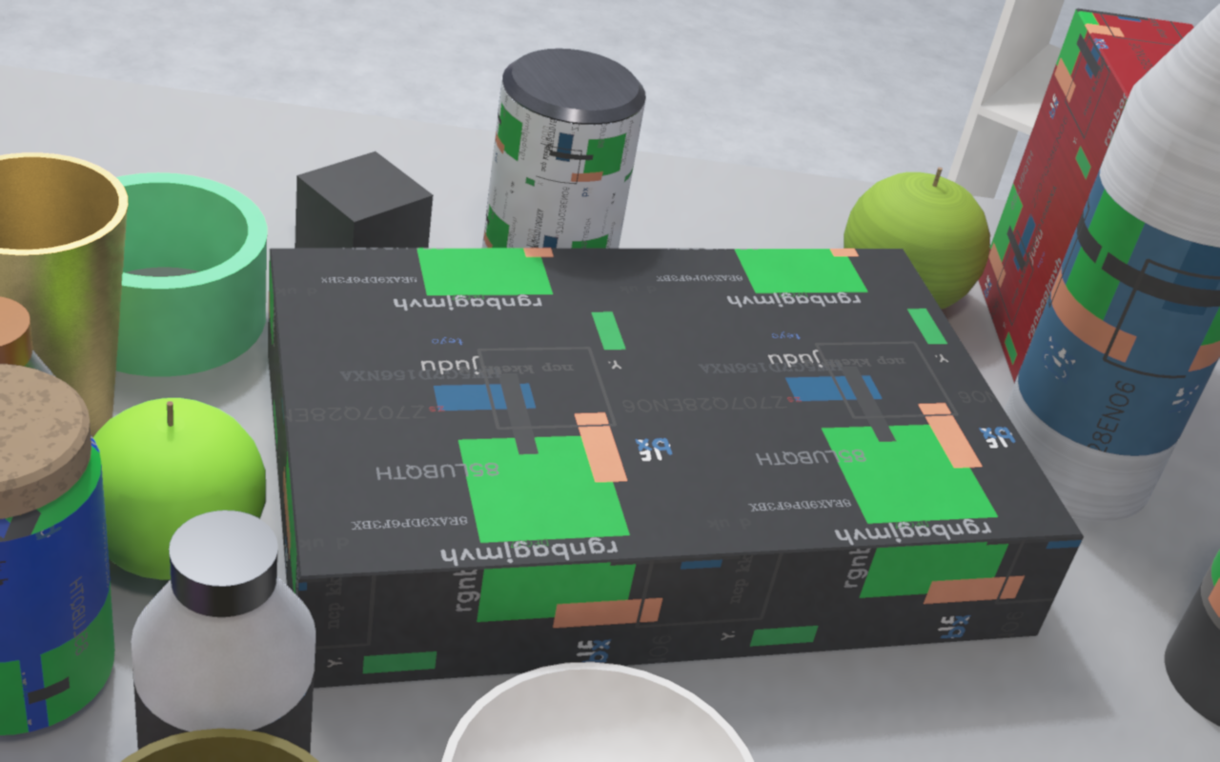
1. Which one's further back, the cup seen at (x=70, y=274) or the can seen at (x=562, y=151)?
can
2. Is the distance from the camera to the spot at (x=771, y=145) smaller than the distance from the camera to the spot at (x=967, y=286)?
No
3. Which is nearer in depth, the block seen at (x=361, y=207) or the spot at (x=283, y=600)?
spot at (x=283, y=600)
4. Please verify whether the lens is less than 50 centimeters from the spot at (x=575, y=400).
No
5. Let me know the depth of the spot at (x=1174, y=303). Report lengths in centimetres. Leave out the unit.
62.7
